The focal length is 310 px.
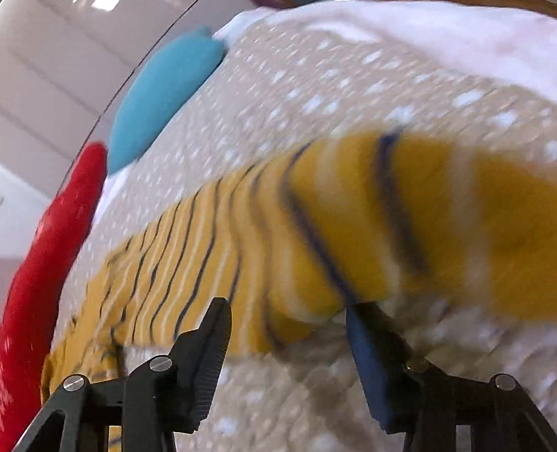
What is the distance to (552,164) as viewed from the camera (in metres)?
0.080

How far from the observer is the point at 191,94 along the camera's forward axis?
0.587 metres

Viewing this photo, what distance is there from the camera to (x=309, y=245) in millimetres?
103

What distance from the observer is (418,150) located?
6.5cm

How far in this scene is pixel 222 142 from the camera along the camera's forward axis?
296 mm

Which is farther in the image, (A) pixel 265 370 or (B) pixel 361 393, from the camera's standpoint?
(A) pixel 265 370

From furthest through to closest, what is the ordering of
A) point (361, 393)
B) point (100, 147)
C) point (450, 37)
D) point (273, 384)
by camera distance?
1. point (100, 147)
2. point (450, 37)
3. point (273, 384)
4. point (361, 393)

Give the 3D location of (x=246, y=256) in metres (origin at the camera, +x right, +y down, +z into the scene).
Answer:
(-0.017, 0.016, 0.163)

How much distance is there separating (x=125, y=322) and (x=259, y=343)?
0.182 m

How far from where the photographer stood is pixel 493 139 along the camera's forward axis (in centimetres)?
10.4

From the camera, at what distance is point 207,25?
1627mm

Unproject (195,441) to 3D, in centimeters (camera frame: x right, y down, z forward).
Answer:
(-4.7, 11.9, 13.5)

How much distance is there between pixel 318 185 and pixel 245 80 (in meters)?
0.322

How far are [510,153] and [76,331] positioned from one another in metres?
0.589

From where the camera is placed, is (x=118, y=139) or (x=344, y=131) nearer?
(x=344, y=131)

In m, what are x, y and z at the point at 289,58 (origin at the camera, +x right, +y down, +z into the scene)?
(0.010, -0.173, 0.283)

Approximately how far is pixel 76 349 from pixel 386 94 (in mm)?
526

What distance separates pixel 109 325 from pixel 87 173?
94.9 cm

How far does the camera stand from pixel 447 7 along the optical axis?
0.166 metres

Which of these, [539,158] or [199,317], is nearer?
[539,158]

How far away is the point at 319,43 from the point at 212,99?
21.8cm

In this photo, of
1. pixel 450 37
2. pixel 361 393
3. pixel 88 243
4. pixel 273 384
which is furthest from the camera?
pixel 88 243

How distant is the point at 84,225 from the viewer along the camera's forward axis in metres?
0.837
